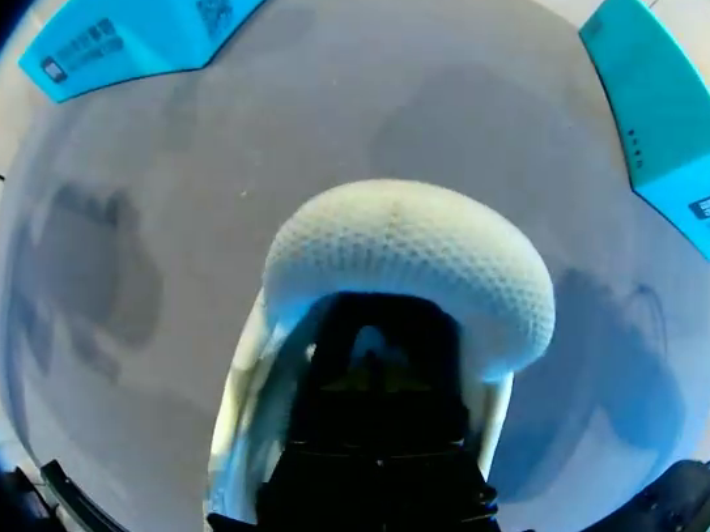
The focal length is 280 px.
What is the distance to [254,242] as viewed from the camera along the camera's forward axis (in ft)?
0.47

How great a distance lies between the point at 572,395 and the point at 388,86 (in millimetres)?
256

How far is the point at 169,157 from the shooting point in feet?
0.49

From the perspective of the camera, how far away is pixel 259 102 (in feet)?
0.51

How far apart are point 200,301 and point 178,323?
22mm

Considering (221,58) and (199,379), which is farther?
(221,58)

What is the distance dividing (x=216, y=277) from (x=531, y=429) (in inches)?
8.72

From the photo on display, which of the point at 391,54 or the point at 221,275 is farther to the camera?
the point at 391,54

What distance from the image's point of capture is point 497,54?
0.17 m

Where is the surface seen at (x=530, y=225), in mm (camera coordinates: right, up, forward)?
(112, 26, 150)

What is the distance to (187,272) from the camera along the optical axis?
14.1 cm

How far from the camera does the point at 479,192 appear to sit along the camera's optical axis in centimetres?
15.1

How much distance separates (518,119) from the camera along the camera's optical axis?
6.29 inches

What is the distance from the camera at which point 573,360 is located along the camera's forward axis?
0.14 m

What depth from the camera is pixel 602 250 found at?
149 millimetres

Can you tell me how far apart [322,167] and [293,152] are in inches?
0.84

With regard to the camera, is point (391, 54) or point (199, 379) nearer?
point (199, 379)

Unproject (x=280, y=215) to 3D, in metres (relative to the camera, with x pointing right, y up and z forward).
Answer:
(-0.041, 0.028, 0.146)

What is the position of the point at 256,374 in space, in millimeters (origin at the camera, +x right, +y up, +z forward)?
(-27, -29, 67)

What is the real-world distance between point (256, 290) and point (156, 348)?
0.08 meters

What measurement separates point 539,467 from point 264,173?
0.917 ft
